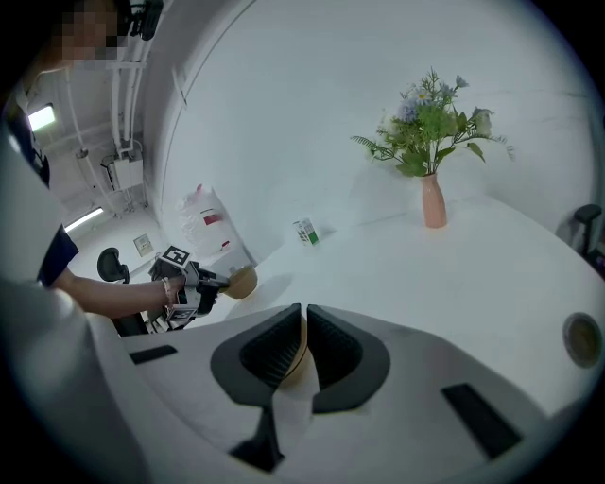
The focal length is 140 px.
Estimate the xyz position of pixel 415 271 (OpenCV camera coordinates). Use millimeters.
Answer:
(198, 62, 212)

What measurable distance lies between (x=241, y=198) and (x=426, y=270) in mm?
915

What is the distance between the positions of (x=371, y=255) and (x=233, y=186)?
86.1 cm

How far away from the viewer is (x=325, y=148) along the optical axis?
0.473 meters

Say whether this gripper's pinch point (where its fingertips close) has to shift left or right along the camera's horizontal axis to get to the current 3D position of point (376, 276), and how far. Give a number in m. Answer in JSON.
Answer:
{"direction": "right", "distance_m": 0.147}

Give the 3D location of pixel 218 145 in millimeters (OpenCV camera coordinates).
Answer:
(-533, -575, 722)

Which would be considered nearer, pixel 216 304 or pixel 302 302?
pixel 302 302

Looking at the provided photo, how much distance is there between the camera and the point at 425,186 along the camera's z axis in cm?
26.7

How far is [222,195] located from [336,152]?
0.825 meters

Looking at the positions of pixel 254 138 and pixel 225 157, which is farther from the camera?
pixel 225 157

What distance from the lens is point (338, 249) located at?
0.436 m

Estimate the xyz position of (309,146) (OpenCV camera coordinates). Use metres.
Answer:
(0.021, -0.347, 0.496)

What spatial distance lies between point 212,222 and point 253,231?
334 mm

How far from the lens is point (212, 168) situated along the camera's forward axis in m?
0.848

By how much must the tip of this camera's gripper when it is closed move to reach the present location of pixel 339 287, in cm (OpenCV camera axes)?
(7.9, 5.0, 16.8)

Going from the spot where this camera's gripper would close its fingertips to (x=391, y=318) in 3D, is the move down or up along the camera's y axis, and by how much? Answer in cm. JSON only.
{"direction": "down", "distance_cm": 5.9}

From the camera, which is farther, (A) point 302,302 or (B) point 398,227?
(B) point 398,227

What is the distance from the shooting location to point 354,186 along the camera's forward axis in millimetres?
487

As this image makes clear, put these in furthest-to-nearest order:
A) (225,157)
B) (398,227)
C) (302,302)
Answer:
(225,157)
(398,227)
(302,302)

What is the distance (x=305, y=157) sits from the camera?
524 mm

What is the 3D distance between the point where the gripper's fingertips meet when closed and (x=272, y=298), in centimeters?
26.4

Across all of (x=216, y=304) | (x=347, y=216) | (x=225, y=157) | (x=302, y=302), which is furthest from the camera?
(x=225, y=157)

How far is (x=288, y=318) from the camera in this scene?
9.0 cm

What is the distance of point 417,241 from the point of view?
28.3cm

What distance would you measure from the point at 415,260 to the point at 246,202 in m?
0.850

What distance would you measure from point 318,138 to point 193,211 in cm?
91.8

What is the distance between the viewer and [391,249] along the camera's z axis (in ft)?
1.007
